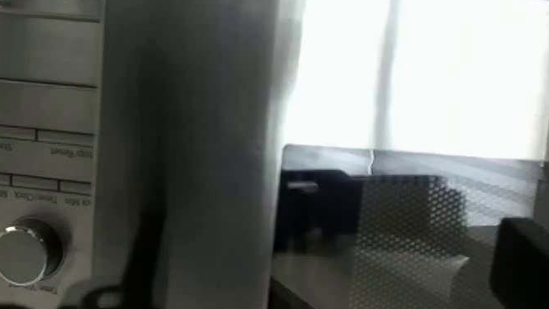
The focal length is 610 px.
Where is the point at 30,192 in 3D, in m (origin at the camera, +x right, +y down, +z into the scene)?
(-0.113, 0.017, 0.270)

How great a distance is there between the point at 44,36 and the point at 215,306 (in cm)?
15.1

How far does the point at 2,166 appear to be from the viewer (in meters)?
0.27

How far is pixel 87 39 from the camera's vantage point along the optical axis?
0.26 m

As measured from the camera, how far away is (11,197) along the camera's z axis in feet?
0.89

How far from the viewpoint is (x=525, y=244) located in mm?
148

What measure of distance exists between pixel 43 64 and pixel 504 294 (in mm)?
206

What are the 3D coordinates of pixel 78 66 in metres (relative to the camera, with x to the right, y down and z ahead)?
(-0.087, -0.039, 0.262)

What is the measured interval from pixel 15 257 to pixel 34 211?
0.075 ft

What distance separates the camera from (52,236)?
26.8 centimetres

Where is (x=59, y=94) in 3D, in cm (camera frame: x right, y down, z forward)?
(-9.7, -2.7, 26.4)

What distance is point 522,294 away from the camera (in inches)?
5.86

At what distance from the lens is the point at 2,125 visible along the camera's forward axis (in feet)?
0.88

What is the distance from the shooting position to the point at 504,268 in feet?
0.52

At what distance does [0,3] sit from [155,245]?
0.601ft

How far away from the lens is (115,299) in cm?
10.9
